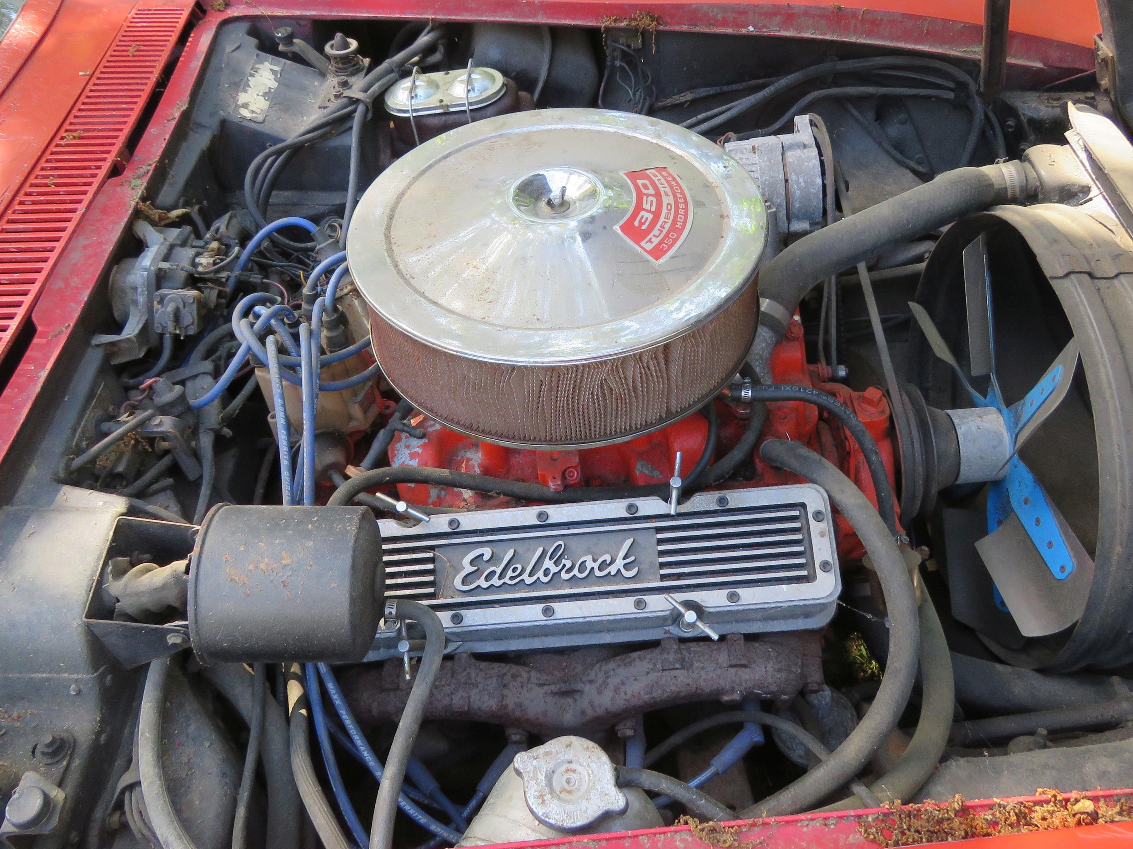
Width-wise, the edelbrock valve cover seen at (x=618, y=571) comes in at 11.5 centimetres.
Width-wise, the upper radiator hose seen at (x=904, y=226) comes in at 4.4 centimetres.
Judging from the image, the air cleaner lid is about 33.1 centimetres long.
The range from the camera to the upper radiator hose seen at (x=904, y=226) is 107.6 centimetres.
